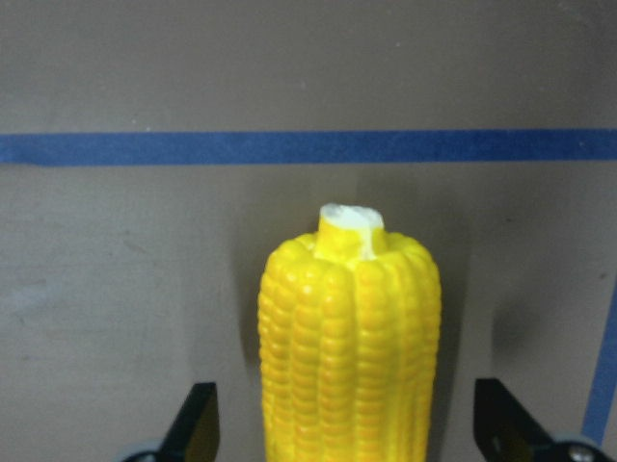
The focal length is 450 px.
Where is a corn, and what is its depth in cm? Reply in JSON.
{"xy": [350, 300], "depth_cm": 10.9}
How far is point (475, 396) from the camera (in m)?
0.145
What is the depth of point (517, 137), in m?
0.139
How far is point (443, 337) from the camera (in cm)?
16.0
